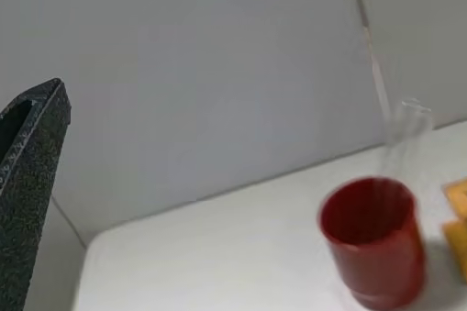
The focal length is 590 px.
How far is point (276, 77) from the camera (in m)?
0.64
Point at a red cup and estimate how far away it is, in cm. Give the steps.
Position in the image: (367, 219)
Endpoints: (361, 179), (383, 310)
Apparent size = sqrt((383 - 361)^2 + (310 - 179)^2) = 133 px
True size ≈ 11.2 cm
Depth = focal length * true size / apparent size = 590 * 11.2 / 133 = 49.7 cm
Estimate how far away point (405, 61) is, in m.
0.63
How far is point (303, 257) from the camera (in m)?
0.59
